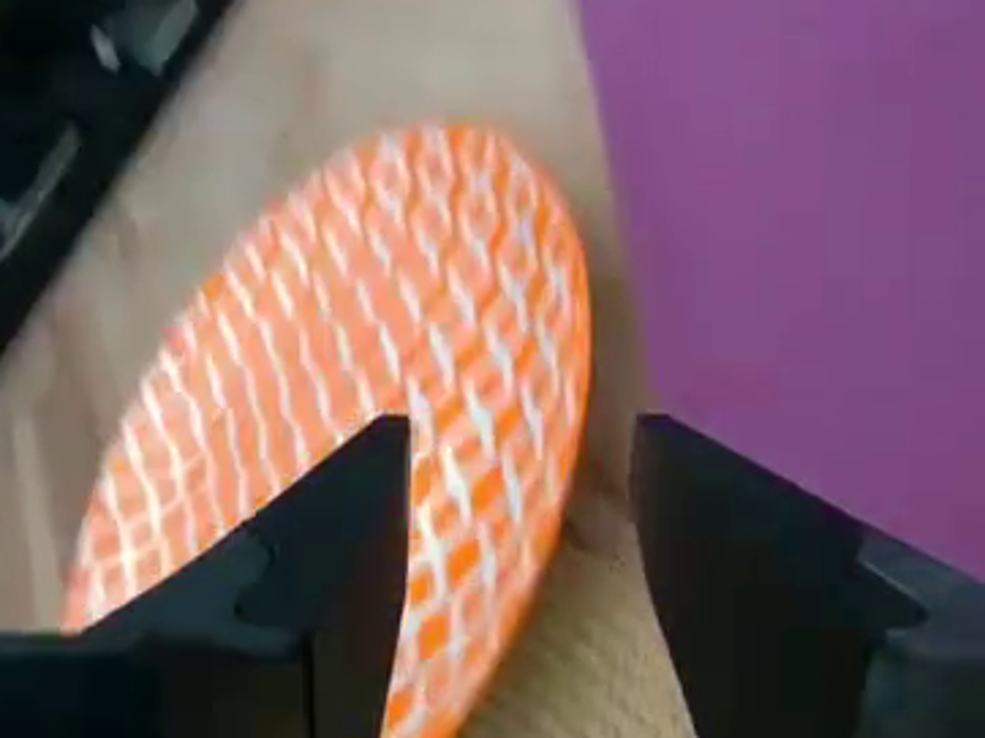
If this image were split down the middle into two tiles, which tile would lack the part of the napkin at <921, 181>, right or left?

left

Stitching this image onto the left end of a panorama, would the napkin at <921, 181> sit nearer the stitch line than the far edge?

yes

